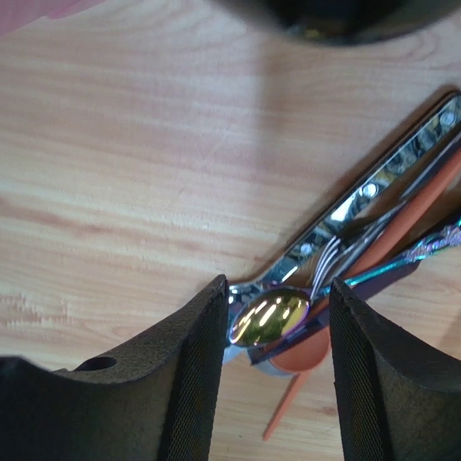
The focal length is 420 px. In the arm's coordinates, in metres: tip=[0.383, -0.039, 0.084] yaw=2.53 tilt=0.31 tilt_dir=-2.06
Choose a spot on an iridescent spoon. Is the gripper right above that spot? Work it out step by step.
Iridescent spoon: at (276, 311)
Spot straight below the gripper: (286, 190)
Offset right in the image ~ -0.004 m
Offset up in the image ~ -0.069 m
Image right, in the arm's axes = (cos(yaw), sin(yaw)) = (cos(2.53), sin(2.53)) = (-0.819, 0.574)
Image up, in the arm's axes = (-sin(yaw), cos(yaw)) = (-0.574, -0.819)
Move = offset right * image right + offset up * image up = -0.004 * (-0.819, 0.574) + (-0.069) * (-0.574, -0.819) = (0.043, 0.054) m
New position = tip + move = (0.383, -0.039) + (0.043, 0.054) = (0.426, 0.015) m
Distance to move = sqrt(0.043**2 + 0.054**2) = 0.069 m
Lined up (within 0.02 m)? 0.069 >= 0.02, so no
